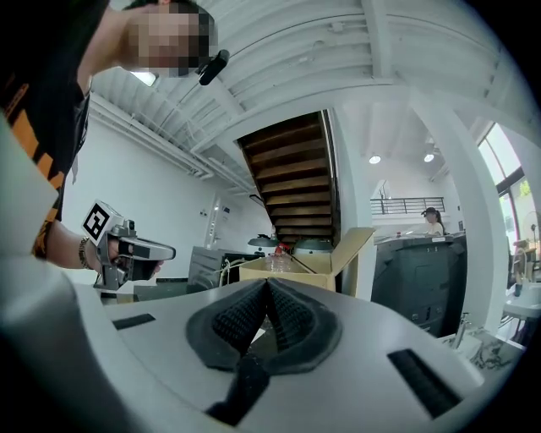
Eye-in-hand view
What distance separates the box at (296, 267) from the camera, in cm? Approximately 99.9 cm.
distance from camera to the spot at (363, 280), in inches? 23.4 in or so.
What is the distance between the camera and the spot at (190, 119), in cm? Looks like 154.0 cm.
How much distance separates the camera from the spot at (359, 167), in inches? 31.0 in or so.
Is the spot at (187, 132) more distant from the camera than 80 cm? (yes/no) yes
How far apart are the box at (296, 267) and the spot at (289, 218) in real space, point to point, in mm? I'd say 1774 mm.
